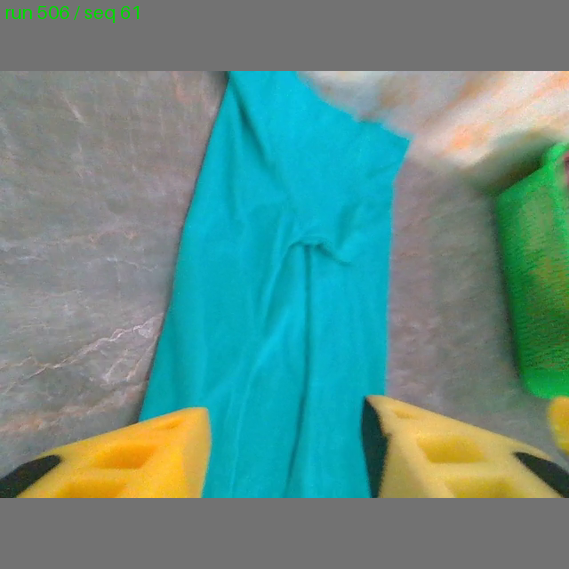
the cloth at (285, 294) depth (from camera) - 297 millimeters.
